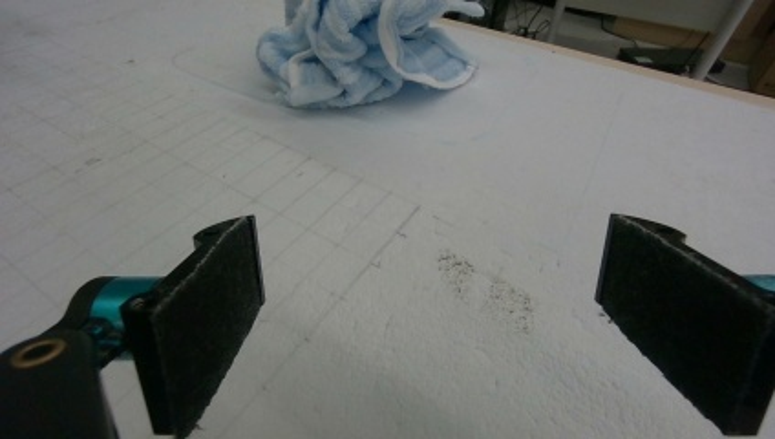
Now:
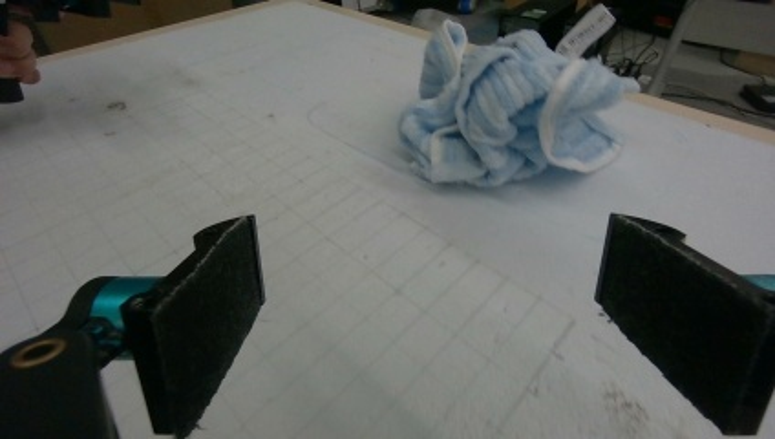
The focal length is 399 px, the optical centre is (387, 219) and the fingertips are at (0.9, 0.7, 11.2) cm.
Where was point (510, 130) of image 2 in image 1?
[354, 43]
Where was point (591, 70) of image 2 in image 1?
out of view
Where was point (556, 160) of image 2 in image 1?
[405, 73]
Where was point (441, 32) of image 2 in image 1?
out of view
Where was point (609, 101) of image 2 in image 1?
[439, 8]
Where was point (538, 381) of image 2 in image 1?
[381, 255]
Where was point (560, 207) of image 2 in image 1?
[418, 121]
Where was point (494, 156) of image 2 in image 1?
[345, 71]
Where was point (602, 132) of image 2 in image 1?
[458, 57]
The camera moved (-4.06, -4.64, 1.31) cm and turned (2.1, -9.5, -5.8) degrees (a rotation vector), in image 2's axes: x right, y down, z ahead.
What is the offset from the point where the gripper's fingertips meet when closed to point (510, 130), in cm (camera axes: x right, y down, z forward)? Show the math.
Same point in image 1: (354, 43)
Lens distortion: small
Without the rotation = (354, 43) rotated by (-2.1, 9.5, 5.8) degrees = (437, 61)
Disparity in x = 437 - 510 = -73 px
Pixels from centre = 437 - 387 = 50 px
Depth = (focal length × move right - pixels from centre × move ahead) / disparity = (399 × (-4.06) - 50 × 1.31) / (-73) = (-1619.94 - 65.5) / (-73) = -1685.44 / (-73) = 23.1 cm
Right of the camera = (x - centre x) × depth / focal length = (510 - 387) × 23.1 / 399 = 7.1 cm
Down from the camera = (y - centre y) × depth / focal length = (130 - 219) × 23.1 / 399 = -5.2 cm
From the fingertips = (right, down, depth) - fingertips = (7.1, -5.2, 23.1) - (0.9, 0.7, 11.2) = (6.2, -5.9, 11.9) cm
Between the fingers? no
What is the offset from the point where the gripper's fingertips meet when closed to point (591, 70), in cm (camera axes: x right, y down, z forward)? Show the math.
Same point in image 1: out of view, so can't triangulate
Depth ≈ 21.9 cm
Right of the camera = (x - centre x) × depth / focal length = (591 - 387) × 21.9 / 399 = 11.2 cm
Down from the camera = (y - centre y) × depth / focal length = (70 - 219) × 21.9 / 399 = -8.2 cm
From the fingertips = (right, down, depth) - fingertips = (11.2, -8.2, 21.9) - (0.9, 0.7, 11.2) = (10.3, -8.9, 10.7) cm
Between the fingers? no
